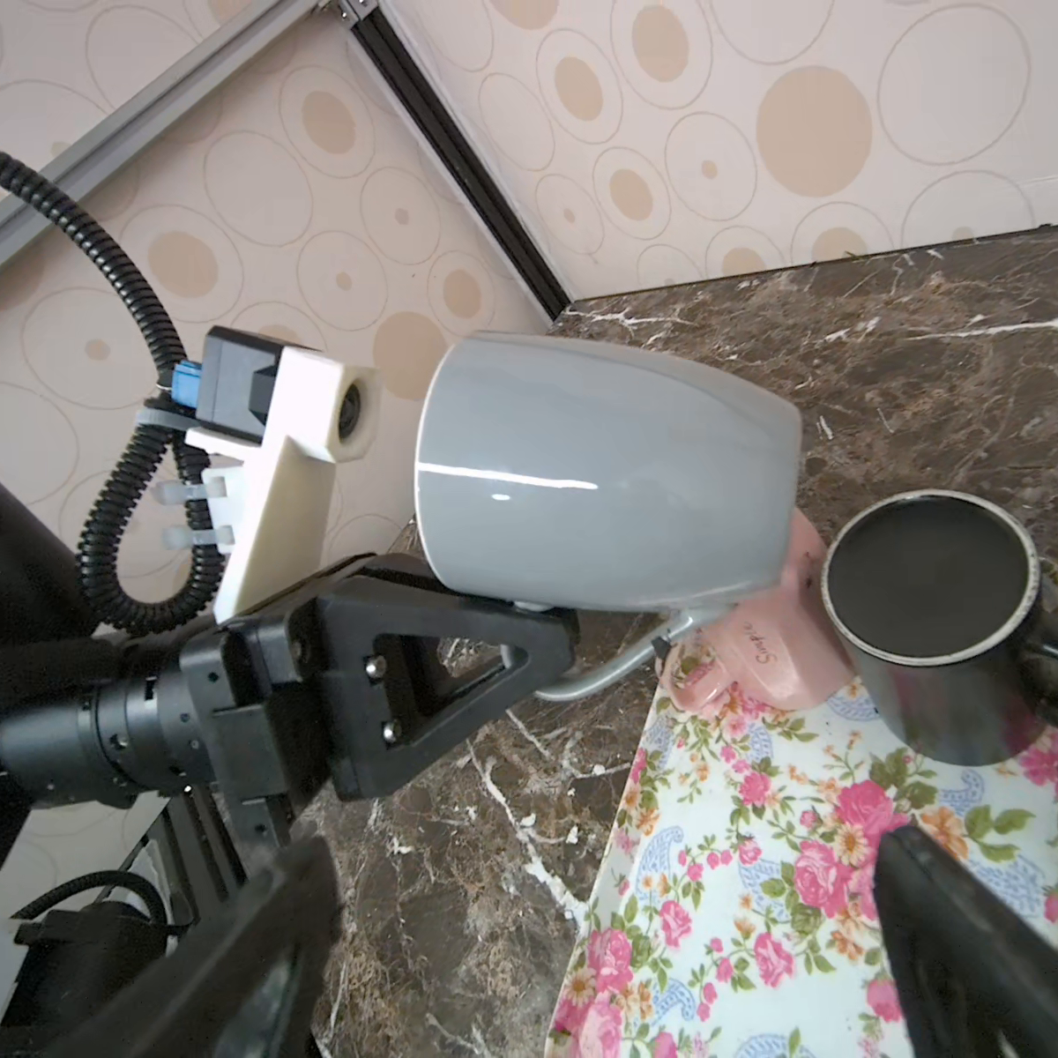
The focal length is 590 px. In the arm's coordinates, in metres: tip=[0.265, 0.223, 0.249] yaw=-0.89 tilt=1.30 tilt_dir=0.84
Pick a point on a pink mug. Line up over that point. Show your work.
Pink mug: at (772, 648)
Where the gripper would land: (908, 1036)
Error right in the picture ≈ -0.004 m
Error up in the picture ≈ 0.137 m
Picture right, in the arm's axes = (cos(yaw), sin(yaw)) = (cos(-0.89), sin(-0.89)) = (0.629, -0.777)
Picture up, in the arm's axes = (-sin(yaw), cos(yaw)) = (0.777, 0.629)
Move = error right × picture right + error up × picture up = -0.004 × (0.629, -0.777) + 0.137 × (0.777, 0.629) = (0.104, 0.089) m
Goal = tip + move = (0.265, 0.223) + (0.104, 0.089) = (0.369, 0.312) m
Distance to move = √(0.104² + 0.089²) = 0.137 m
Lined up before the move (within 0.02 m)? 0.137 ≥ 0.02, so no
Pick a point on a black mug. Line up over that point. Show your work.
Black mug: at (931, 567)
Where the gripper would land: (908, 1036)
Error right in the picture ≈ 0.074 m
Error up in the picture ≈ 0.127 m
Picture right, in the arm's axes = (cos(yaw), sin(yaw)) = (cos(-0.89), sin(-0.89)) = (0.629, -0.777)
Picture up, in the arm's axes = (-sin(yaw), cos(yaw)) = (0.777, 0.629)
Move = error right × picture right + error up × picture up = 0.074 × (0.629, -0.777) + 0.127 × (0.777, 0.629) = (0.145, 0.022) m
Goal = tip + move = (0.265, 0.223) + (0.145, 0.022) = (0.410, 0.245) m
Distance to move = √(0.145² + 0.022²) = 0.147 m
Lined up before the move (within 0.02 m)? 0.147 ≥ 0.02, so no
